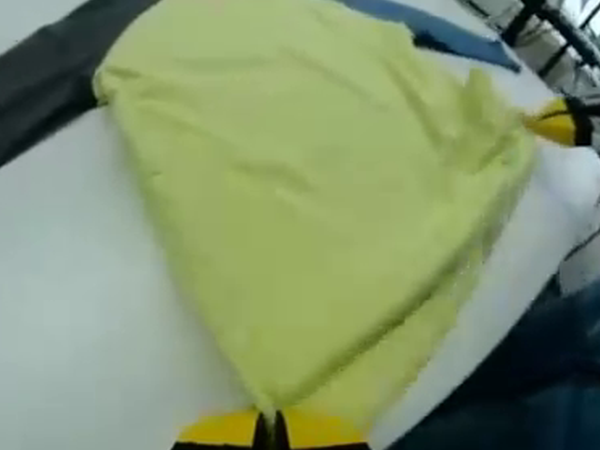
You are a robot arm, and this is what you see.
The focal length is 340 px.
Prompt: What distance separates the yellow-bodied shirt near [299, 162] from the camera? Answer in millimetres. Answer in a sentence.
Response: The estimated depth of the yellow-bodied shirt near [299, 162] from the camera is 195 millimetres.

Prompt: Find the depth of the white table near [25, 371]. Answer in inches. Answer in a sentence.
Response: The white table near [25, 371] lies at roughly 4.3 inches from the camera.

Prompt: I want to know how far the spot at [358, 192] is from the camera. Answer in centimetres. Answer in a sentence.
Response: The camera is separated from the spot at [358, 192] by 18.8 centimetres.

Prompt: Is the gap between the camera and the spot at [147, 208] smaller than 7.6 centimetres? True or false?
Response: False.

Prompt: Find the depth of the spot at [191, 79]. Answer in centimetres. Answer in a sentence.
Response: Along the camera's viewing axis, the spot at [191, 79] is 21.2 centimetres out.

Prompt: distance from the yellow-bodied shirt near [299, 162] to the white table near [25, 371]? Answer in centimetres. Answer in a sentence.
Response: The 3D distance between the yellow-bodied shirt near [299, 162] and the white table near [25, 371] comes to 18.3 centimetres.

